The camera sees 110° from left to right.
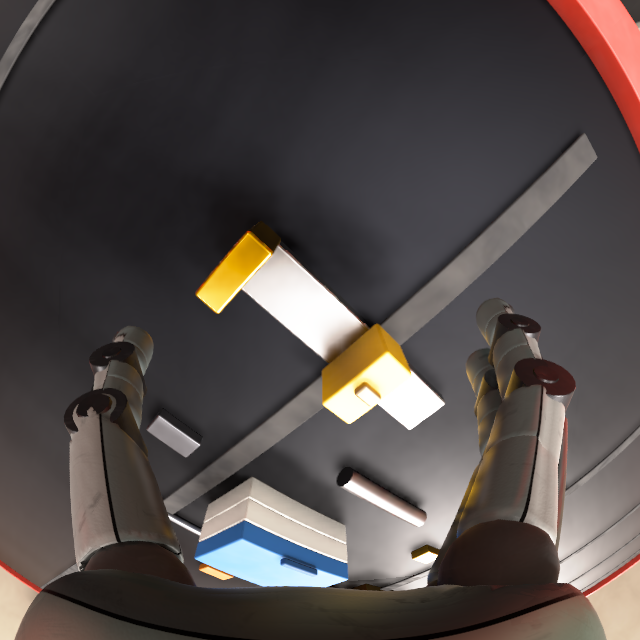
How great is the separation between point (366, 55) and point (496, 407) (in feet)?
0.679

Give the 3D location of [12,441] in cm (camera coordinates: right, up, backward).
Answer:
(-45.4, -17.9, -31.8)

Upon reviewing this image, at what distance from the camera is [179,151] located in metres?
0.186

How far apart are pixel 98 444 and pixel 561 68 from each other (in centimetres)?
33.0

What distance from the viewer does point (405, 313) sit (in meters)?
0.228

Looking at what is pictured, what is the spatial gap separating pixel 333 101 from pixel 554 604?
0.749 feet

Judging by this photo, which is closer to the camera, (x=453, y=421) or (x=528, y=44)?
(x=528, y=44)

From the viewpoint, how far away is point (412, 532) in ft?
1.195

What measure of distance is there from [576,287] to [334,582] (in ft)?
1.239

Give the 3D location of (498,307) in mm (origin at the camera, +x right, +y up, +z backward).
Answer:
(66, 5, -112)

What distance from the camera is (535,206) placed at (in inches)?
7.62

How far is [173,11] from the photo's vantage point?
14.1 centimetres

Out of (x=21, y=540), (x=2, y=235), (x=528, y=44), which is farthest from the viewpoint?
(x=21, y=540)

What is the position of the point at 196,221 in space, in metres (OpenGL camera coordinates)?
(-0.083, 0.066, -0.207)

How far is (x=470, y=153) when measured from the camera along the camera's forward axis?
18.7 centimetres

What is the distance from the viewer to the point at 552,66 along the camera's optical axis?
152 mm

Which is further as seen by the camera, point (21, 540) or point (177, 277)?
point (21, 540)

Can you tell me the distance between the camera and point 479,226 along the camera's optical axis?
0.207 m

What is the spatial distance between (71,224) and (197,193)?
0.374ft

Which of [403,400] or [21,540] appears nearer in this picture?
[403,400]

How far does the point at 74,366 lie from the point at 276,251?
0.232 m

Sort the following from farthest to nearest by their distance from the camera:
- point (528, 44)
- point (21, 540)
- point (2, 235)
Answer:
point (21, 540) → point (2, 235) → point (528, 44)

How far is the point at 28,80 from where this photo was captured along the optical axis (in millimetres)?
146
